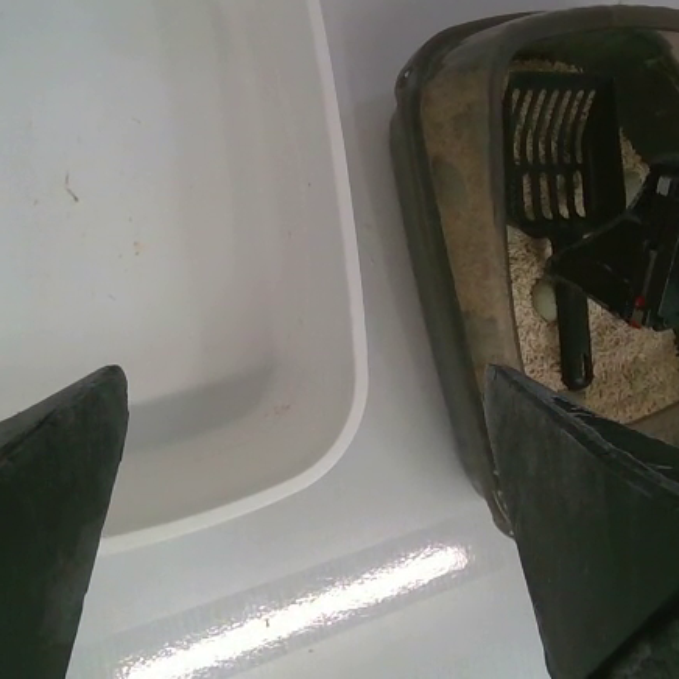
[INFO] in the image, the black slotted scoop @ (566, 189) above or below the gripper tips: Above.
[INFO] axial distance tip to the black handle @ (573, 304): 200 millimeters.
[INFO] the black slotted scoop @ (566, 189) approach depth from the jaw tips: 283 millimeters.
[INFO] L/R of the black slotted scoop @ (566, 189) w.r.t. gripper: Right.
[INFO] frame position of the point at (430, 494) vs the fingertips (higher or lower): Lower.
